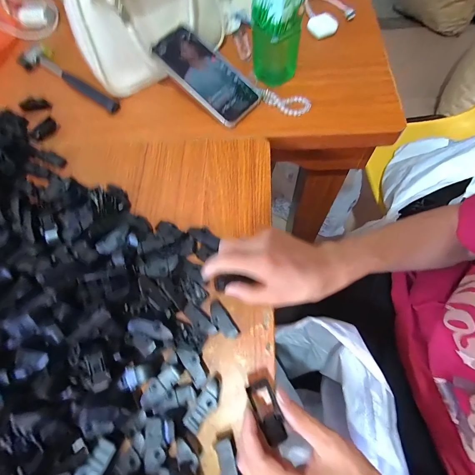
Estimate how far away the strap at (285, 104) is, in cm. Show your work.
Edge pixels: (261, 97), (311, 107)
Actual size parallel to the image plane ≈ 8.0 cm
Size in pixels = √((311 − 261)² + (107 − 97)²) = 51 px
Focal length ≈ 270 px
Depth = focal length × actual size / size in pixels = 270 × 8.0 / 51 = 42.4 cm
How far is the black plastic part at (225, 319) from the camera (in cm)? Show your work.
Edge pixels: (212, 302), (235, 338)
Actual size parallel to the image plane ≈ 4.9 cm
Size in pixels = √((235 − 212)² + (338 − 302)²) = 43 px
Depth = focal length × actual size / size in pixels = 270 × 4.9 / 43 = 30.8 cm
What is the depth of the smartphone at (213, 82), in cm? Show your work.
Edge pixels: (164, 36), (247, 114)
Actual size parallel to the image plane ≈ 17.6 cm
Size in pixels = √((247 − 164)² + (114 − 36)²) = 114 px
Depth = focal length × actual size / size in pixels = 270 × 17.6 / 114 = 41.7 cm
